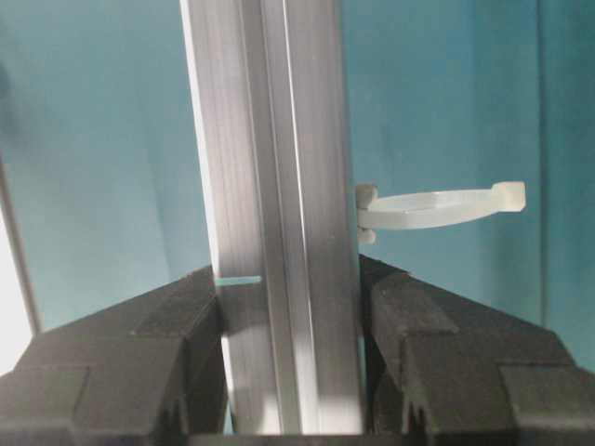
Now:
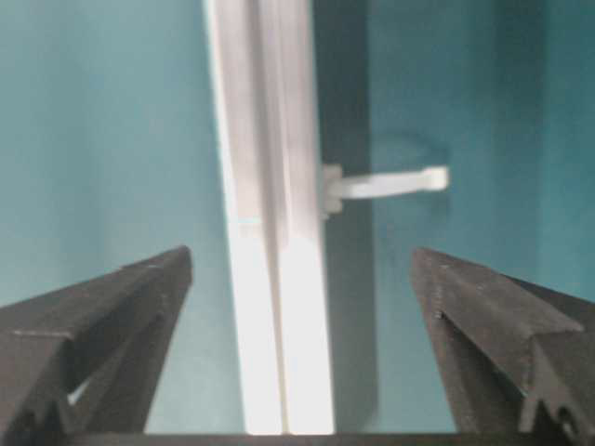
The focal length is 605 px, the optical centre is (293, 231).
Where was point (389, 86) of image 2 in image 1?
[383, 81]
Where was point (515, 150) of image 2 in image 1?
[447, 109]
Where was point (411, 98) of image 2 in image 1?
[395, 86]
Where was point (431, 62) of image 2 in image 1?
[404, 69]
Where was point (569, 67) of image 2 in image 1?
[471, 68]
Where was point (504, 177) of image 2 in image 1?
[442, 123]
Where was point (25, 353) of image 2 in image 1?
on the gripper
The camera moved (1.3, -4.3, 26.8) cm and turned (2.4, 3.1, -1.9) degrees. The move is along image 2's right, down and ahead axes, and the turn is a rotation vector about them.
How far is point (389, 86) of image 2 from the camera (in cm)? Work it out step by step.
In image 1: (383, 81)
Lens distortion: small
Corrected for the turn = (383, 81) rotated by (-2.4, -3.1, 1.9) degrees = (354, 111)
Shift in x = 354 - 389 = -35 px
Pixels from centre = 354 - 293 = 61 px
Depth = (focal length * move right - pixels from centre * move ahead) / shift = (605 * 1.3 - 61 * 26.8) / (-35) = (786.5 - 1634.8) / (-35) = -848.3 / (-35) = 24.2 cm
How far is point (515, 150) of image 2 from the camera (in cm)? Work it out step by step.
In image 1: (447, 109)
Lens distortion: small
Corrected for the turn = (447, 109) rotated by (-2.4, -3.1, 1.9) degrees = (415, 141)
Shift in x = 415 - 515 = -100 px
Pixels from centre = 415 - 293 = 122 px
Depth = (focal length * move right - pixels from centre * move ahead) / shift = (605 * 1.3 - 122 * 26.8) / (-100) = (786.5 - 3269.6) / (-100) = -2483.1 / (-100) = 24.8 cm
